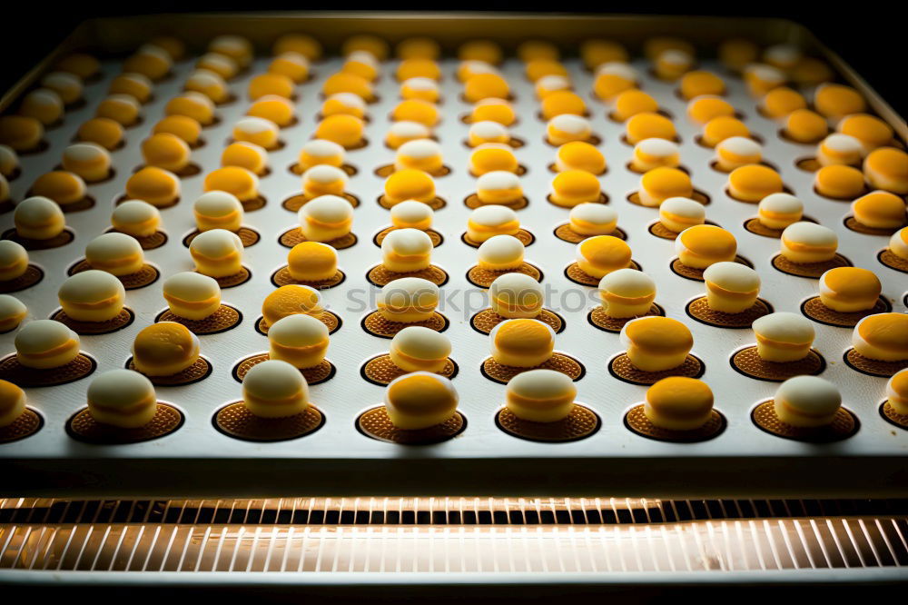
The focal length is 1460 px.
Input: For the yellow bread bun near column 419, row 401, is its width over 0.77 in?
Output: Yes.
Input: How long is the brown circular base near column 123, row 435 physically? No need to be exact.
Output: 3 in.
